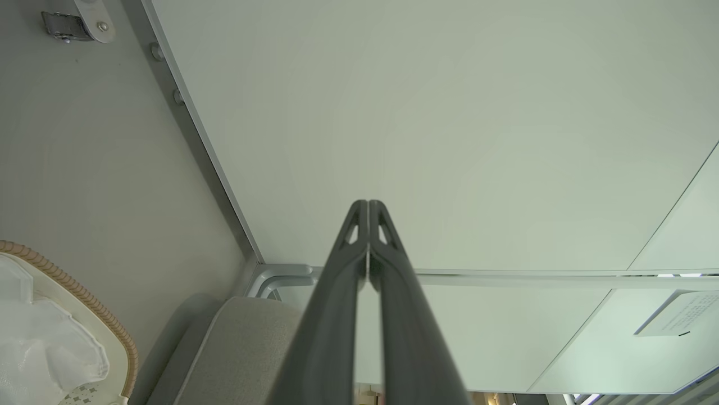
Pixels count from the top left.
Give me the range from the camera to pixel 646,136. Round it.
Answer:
Somewhere near 50 centimeters.
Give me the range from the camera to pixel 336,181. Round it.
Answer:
Somewhere near 67 centimeters.
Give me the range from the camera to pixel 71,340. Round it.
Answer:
Somewhere near 33 centimeters.
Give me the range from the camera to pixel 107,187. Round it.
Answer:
Somewhere near 47 centimeters.
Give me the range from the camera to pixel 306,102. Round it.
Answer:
Somewhere near 55 centimeters.
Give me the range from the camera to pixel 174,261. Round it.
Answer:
Somewhere near 62 centimeters.
